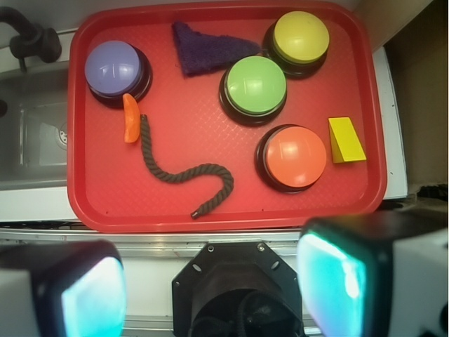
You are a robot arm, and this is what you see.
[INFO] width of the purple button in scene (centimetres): 7
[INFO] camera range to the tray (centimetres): 29
